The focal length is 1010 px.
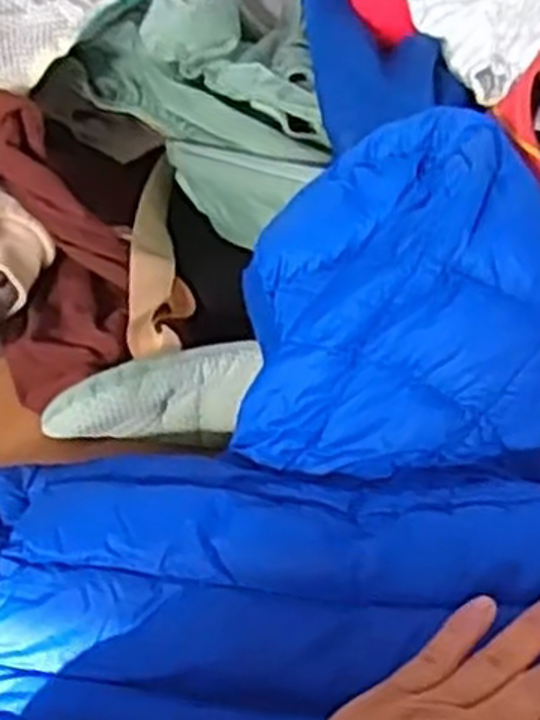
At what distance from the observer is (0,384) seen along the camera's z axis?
60.3 cm

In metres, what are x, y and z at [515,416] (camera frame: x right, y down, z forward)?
(0.128, 0.030, 0.521)

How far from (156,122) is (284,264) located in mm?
203

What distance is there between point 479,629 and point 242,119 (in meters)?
0.38

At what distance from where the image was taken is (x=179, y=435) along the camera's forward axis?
0.56 meters

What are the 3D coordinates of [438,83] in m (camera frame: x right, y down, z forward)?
(0.100, -0.159, 0.621)

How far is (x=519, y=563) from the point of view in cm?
42.4

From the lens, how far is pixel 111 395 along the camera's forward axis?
50.6cm

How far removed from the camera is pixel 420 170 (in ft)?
1.83

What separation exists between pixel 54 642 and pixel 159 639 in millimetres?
48

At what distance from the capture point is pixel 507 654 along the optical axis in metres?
0.37

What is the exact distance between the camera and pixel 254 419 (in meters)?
0.51

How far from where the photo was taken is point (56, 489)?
1.630ft

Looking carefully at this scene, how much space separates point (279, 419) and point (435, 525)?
100mm

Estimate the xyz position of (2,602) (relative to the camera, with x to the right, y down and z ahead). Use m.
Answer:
(-0.122, 0.112, 0.462)

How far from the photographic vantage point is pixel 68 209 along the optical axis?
0.64 meters
